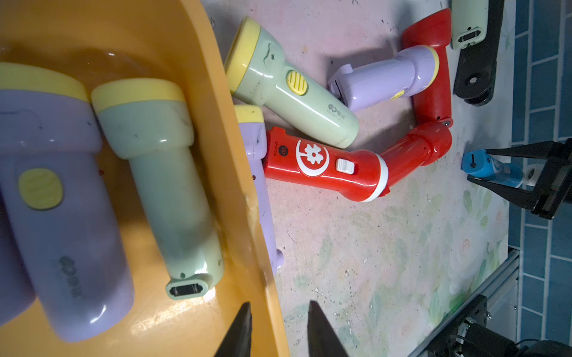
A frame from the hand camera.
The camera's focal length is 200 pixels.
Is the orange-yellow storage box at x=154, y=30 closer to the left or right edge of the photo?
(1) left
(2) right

1

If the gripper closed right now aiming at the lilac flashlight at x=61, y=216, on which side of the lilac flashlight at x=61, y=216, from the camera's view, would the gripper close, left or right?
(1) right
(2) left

1

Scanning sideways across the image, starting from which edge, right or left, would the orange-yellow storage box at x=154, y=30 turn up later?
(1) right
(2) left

1

